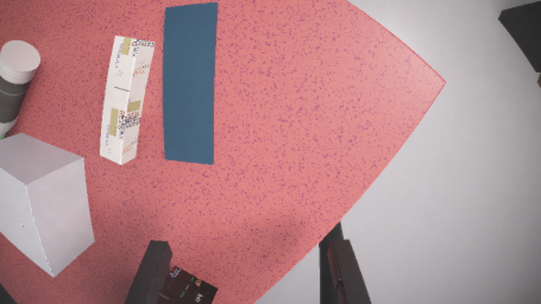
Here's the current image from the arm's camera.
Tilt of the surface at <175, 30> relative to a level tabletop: 0°
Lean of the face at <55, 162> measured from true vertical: 0°
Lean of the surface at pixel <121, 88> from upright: 89°
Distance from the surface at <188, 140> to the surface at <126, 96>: 4.7 cm
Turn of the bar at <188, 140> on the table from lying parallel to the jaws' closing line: 86°
